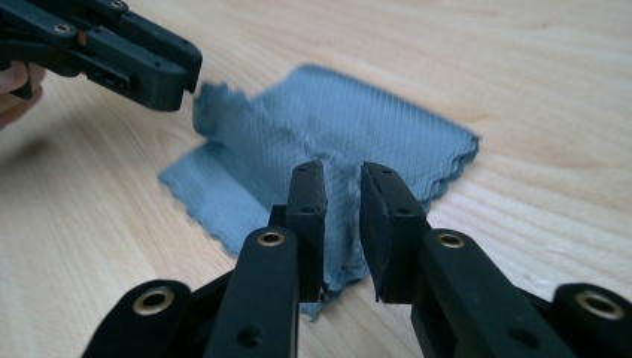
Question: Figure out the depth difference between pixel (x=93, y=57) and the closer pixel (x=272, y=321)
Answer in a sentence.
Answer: It's 8.8 cm farther away.

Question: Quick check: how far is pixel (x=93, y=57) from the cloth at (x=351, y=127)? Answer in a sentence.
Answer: I get 11.7 cm.

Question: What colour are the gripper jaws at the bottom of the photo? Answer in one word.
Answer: Black

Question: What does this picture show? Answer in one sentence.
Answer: A rumpled blue-grey ribbed cloth lies on a light wood-grain surface, with black gripper jaws in the foreground and another black gripper at the upper left.

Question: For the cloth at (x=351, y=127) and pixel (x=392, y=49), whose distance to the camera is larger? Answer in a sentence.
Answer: It's pixel (x=392, y=49).

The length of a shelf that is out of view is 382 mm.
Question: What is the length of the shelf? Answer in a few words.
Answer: 382 mm

